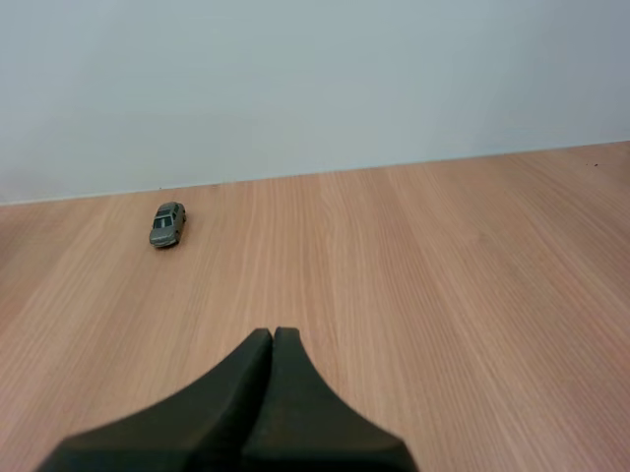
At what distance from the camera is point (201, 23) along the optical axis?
381 mm

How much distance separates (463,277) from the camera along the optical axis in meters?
0.31

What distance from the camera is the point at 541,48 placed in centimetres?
41.1

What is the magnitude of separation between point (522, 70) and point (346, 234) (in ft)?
0.91

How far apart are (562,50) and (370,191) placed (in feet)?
0.85

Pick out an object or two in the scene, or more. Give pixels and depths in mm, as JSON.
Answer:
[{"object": "car", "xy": [168, 222], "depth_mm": 384}]

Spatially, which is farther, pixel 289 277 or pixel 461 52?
pixel 461 52

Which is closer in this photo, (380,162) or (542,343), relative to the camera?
(542,343)

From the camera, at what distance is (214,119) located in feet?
1.44

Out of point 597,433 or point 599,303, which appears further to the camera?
point 599,303

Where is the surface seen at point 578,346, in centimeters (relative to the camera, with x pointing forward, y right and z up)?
(24.9, 17.2, -7.0)

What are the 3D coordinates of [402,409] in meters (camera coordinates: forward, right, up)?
(0.224, 0.050, -0.100)

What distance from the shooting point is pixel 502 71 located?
0.42 metres

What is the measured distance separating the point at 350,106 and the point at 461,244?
0.21m

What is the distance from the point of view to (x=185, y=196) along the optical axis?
46.8 centimetres

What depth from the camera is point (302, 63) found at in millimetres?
409

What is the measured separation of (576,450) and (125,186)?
508 mm

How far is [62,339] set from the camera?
0.958 feet
